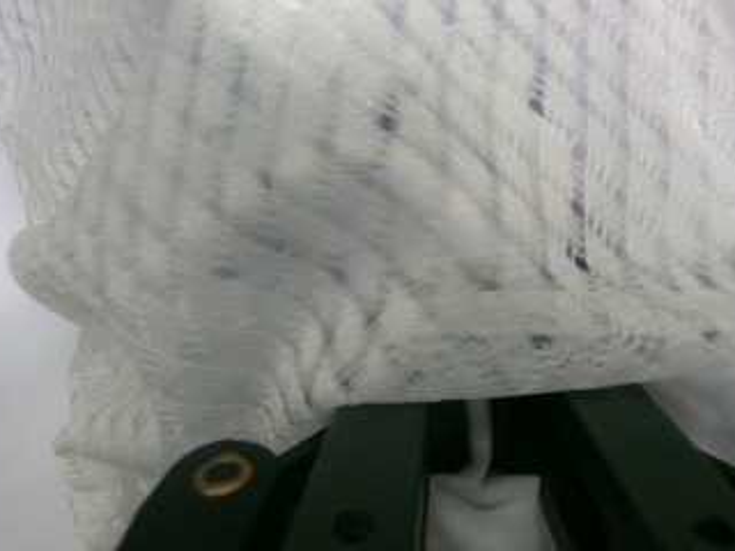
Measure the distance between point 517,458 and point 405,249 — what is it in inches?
1.59

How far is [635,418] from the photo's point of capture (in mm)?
62

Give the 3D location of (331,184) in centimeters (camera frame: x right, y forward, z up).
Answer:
(-0.6, 9.5, 1.7)

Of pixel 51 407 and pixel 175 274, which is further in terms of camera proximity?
pixel 51 407

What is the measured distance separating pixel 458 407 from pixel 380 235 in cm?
3.4

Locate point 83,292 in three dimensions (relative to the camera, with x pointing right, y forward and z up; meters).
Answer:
(-0.060, 0.113, -0.004)

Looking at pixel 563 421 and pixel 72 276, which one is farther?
pixel 72 276

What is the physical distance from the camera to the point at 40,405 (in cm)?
15.6

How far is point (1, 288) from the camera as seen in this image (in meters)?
0.17

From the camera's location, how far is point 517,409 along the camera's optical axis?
0.253 feet

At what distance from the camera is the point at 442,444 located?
0.258 feet

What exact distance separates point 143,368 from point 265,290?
0.03 metres

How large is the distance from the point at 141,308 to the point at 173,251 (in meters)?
0.01

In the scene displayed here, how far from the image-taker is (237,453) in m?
0.07

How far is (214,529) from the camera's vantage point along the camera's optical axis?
54 mm

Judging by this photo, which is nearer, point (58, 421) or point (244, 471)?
point (244, 471)

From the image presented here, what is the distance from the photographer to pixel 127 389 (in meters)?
0.11
